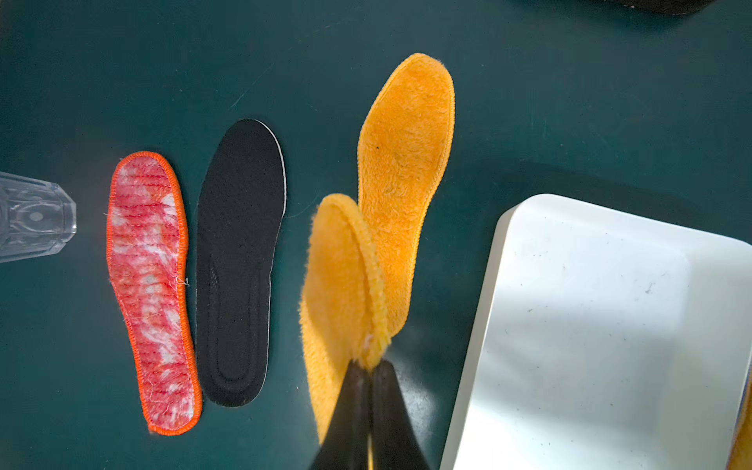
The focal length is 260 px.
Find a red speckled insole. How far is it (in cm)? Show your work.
Position in the image: (147, 229)
Edges: (139, 152), (163, 434)
Size in pixels = √((163 - 139)² + (434 - 152)²) = 283 px
Physical size ≈ 24.4 cm
Distance from the camera = focal length · physical size / size in pixels = 260 · 24.4 / 283 = 22.4 cm
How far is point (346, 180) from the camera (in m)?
0.24
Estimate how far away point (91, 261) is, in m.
0.25
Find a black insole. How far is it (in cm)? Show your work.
Position in the image: (244, 191)
Edges: (197, 258), (272, 266)
Size in pixels = √((272 - 197)² + (266 - 258)²) = 75 px
Physical size ≈ 7.0 cm
Distance from the camera = focal length · physical size / size in pixels = 260 · 7.0 / 75 = 24.3 cm
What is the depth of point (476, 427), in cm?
23.0
